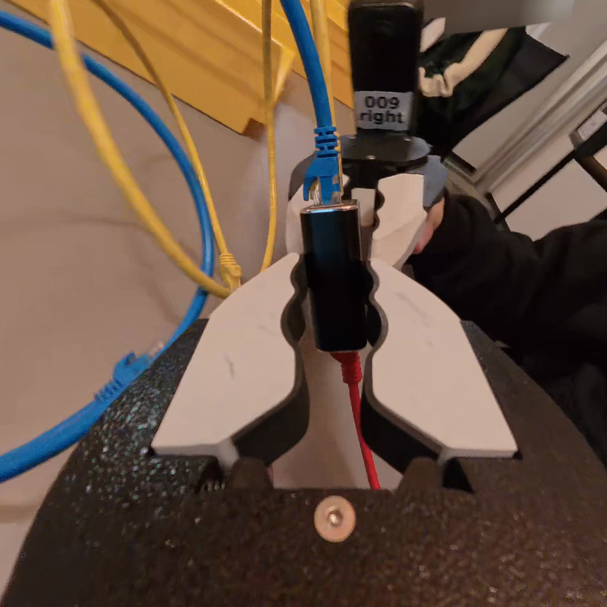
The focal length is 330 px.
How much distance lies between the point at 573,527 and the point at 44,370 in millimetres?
206

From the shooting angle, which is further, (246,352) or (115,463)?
(246,352)

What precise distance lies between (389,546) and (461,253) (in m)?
0.358

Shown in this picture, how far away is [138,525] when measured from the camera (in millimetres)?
55

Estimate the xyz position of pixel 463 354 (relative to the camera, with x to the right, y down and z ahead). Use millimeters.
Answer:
(40, 12, 79)

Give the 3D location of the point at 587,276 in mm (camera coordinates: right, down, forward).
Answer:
(320, -30, 339)

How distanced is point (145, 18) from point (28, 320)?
0.285 m

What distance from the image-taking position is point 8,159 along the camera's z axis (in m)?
0.228

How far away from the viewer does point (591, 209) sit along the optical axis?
234.7cm

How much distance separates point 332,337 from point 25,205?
0.206m

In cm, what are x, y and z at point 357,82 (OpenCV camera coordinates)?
(3.8, -14.8, 21.3)

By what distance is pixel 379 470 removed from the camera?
8.83 inches

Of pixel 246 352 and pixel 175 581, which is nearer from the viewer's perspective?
pixel 175 581

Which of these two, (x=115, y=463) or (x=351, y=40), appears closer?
(x=115, y=463)

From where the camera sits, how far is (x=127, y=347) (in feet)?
0.650

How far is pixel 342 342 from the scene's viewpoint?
0.137 meters

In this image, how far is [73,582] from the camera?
0.051 meters

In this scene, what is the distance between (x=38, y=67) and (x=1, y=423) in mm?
285

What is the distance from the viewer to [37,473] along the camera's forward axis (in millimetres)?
155

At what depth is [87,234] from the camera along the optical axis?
0.225 metres

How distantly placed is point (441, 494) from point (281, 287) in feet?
0.235

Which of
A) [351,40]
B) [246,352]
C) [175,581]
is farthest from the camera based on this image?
[351,40]

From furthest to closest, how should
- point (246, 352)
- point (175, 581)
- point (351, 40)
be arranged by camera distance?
1. point (351, 40)
2. point (246, 352)
3. point (175, 581)
